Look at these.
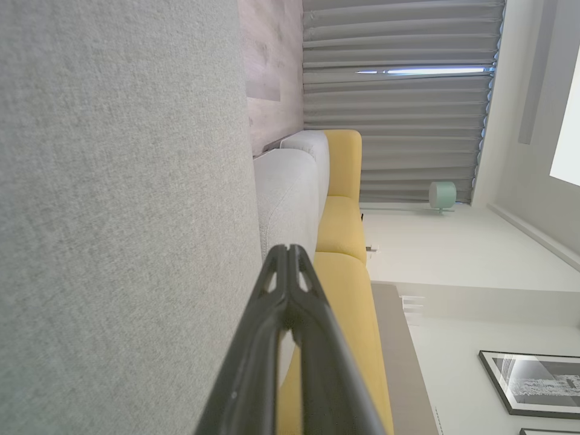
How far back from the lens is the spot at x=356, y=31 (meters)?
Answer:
3.18
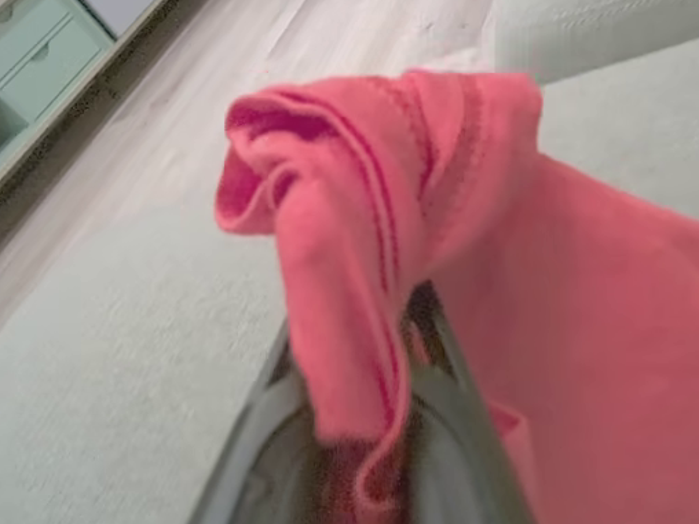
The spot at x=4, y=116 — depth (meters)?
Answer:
2.04
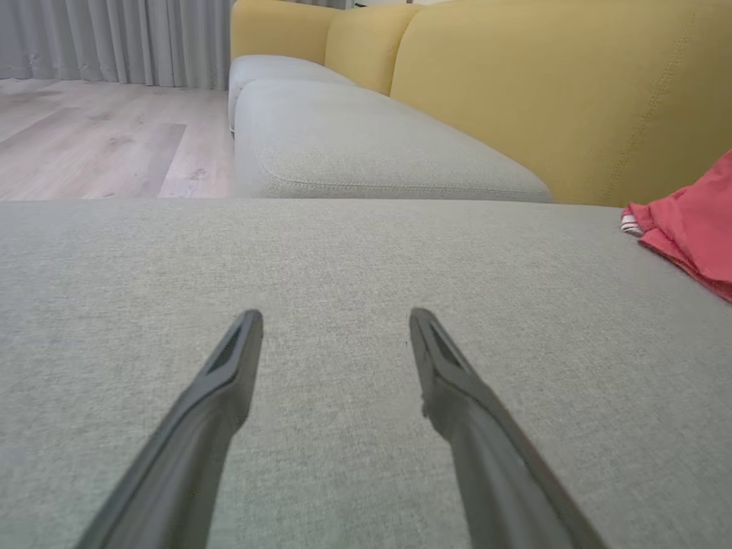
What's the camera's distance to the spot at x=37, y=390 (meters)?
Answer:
0.14
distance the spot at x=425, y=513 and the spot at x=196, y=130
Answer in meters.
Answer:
2.18
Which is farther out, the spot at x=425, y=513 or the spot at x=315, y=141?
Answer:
spot at x=315, y=141
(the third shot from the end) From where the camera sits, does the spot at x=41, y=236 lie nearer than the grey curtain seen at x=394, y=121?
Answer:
Yes
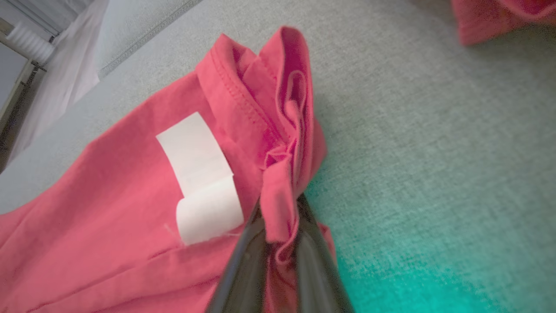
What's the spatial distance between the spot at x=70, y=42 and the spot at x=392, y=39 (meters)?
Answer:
3.23
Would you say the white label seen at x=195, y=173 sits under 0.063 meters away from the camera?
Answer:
No
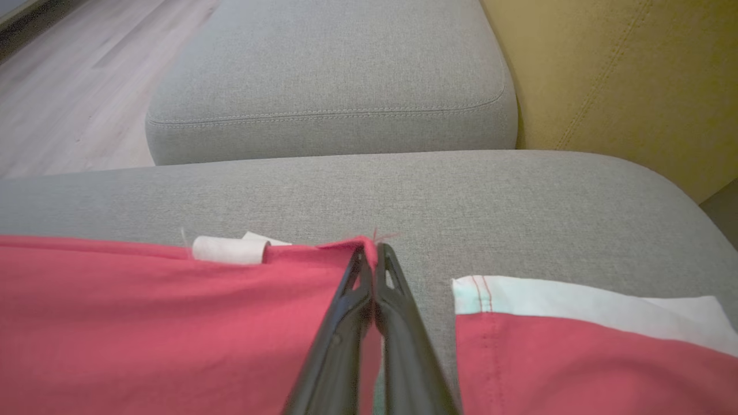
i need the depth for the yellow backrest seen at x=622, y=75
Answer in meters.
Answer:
0.27
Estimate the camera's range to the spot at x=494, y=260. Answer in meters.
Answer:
0.19
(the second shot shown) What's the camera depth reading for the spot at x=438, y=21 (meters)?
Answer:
1.40
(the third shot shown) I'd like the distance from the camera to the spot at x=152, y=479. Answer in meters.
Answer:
0.05
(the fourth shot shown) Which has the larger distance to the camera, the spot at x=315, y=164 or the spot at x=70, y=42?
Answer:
spot at x=70, y=42
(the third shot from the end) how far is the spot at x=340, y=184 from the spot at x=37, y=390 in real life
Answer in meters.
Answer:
0.47
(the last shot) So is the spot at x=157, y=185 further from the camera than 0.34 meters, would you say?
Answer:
No
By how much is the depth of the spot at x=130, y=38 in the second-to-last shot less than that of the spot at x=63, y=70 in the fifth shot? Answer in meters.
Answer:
0.90
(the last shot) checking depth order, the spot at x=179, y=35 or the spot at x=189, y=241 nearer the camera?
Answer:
spot at x=189, y=241
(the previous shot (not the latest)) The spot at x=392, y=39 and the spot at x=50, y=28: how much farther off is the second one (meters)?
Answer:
2.40
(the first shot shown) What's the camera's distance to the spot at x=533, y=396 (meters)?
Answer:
1.39
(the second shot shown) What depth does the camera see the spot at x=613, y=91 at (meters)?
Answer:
0.33
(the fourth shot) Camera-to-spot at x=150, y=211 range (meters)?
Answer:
0.11
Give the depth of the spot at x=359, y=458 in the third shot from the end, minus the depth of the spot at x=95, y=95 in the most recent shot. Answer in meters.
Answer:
-0.96
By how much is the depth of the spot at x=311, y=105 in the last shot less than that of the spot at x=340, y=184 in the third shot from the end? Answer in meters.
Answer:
0.19
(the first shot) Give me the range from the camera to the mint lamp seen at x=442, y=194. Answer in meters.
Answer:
3.06
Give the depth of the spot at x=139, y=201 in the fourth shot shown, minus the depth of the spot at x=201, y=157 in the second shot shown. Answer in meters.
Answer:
-1.51
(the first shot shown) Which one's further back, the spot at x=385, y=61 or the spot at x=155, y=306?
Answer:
spot at x=385, y=61
